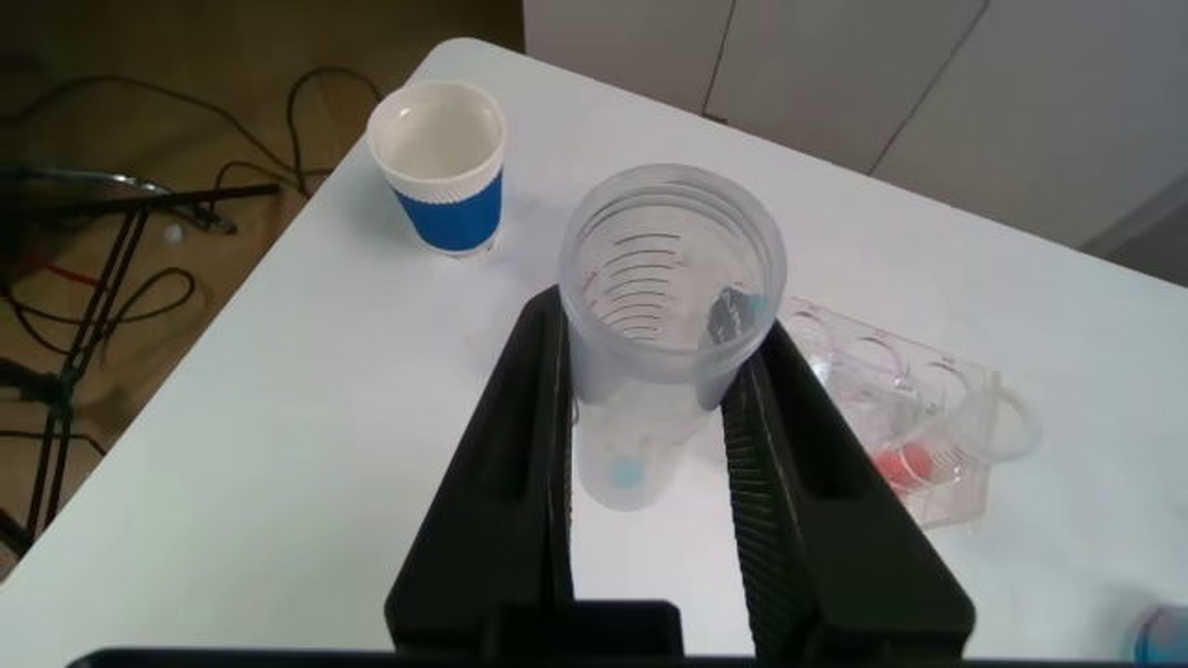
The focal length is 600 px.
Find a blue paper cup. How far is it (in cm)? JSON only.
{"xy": [435, 127], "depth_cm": 35.1}
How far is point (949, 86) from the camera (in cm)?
105.1
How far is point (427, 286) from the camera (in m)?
0.398
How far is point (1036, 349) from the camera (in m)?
0.395
